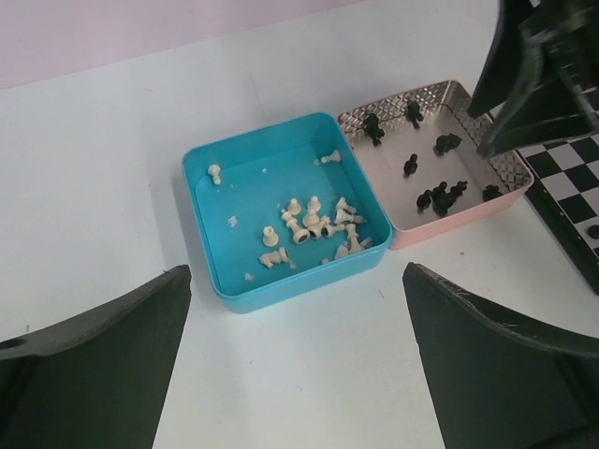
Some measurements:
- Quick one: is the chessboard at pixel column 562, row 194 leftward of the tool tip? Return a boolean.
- false
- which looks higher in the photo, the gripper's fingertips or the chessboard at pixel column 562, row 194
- the chessboard at pixel column 562, row 194
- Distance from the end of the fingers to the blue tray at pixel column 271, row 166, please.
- roughly 0.328 metres
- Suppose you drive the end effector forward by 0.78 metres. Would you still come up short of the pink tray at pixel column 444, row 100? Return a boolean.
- false
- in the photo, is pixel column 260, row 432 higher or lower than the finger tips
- lower
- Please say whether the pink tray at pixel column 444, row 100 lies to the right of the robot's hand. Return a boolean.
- true
